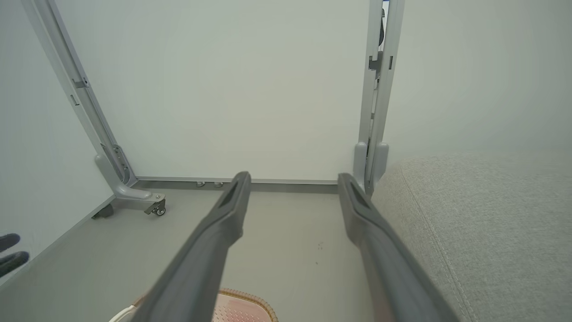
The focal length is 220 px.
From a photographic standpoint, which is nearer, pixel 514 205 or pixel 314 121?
pixel 514 205

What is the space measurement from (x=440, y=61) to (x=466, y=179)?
0.41 m

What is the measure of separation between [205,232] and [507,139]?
3.073 ft

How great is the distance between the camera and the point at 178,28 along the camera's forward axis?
64.6cm

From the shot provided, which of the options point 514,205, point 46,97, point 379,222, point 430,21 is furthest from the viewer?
point 46,97

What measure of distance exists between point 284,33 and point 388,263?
677 mm

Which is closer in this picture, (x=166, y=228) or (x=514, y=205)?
(x=514, y=205)

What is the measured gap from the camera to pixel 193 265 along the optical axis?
0.214ft

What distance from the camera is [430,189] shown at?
0.35 metres

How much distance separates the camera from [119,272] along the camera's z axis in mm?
656

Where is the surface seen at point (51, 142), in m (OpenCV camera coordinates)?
(-0.719, -0.053, 0.644)

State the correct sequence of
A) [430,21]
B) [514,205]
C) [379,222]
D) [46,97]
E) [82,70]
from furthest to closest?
1. [82,70]
2. [46,97]
3. [430,21]
4. [514,205]
5. [379,222]

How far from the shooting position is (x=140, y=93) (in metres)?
0.77

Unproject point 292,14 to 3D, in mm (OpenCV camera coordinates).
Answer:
(18, -396, 592)

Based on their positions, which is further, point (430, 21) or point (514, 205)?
point (430, 21)

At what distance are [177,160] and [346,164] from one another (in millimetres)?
673

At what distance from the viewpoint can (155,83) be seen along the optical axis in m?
0.74

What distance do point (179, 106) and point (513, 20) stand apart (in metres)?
1.00

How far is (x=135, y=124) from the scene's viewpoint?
0.84 metres

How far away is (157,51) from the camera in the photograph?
2.260 ft

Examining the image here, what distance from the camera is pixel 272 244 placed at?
696 mm

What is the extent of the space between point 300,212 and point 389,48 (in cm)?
59.1

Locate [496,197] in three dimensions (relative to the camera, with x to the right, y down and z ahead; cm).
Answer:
(29.8, 5.2, 30.0)
